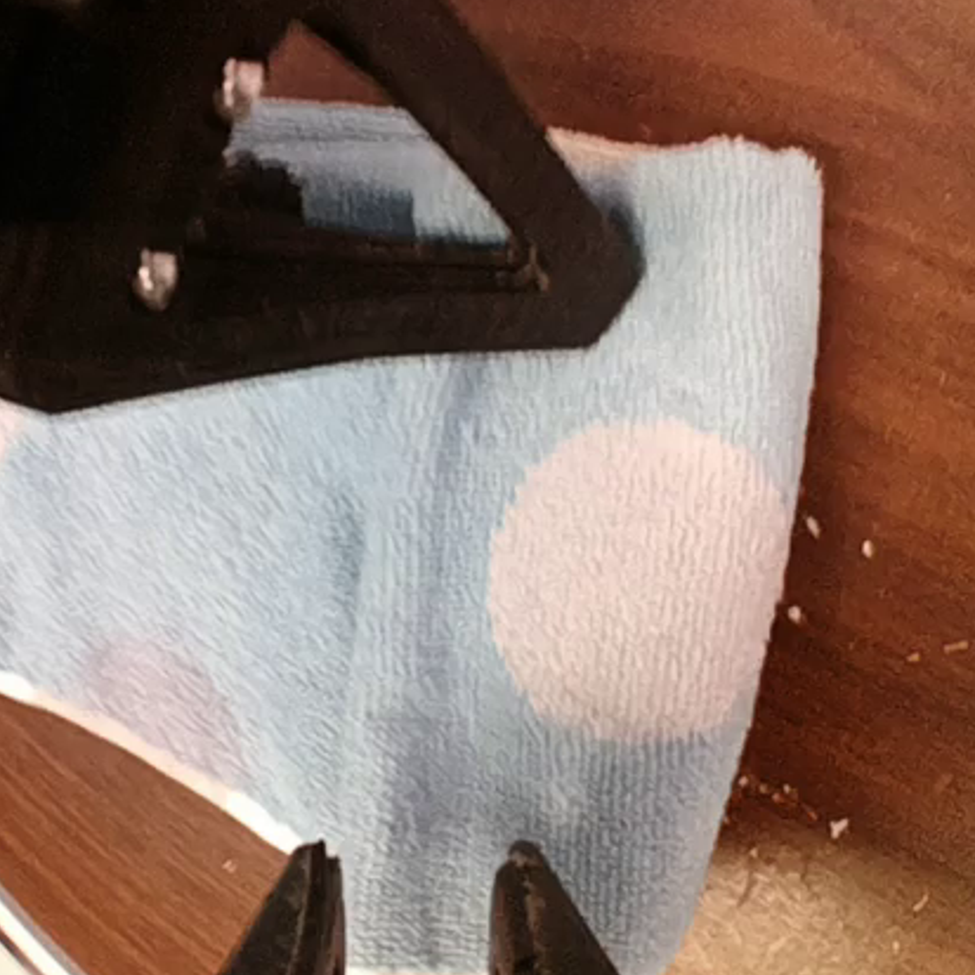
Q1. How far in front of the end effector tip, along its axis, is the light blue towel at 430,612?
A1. About 3.5 cm.

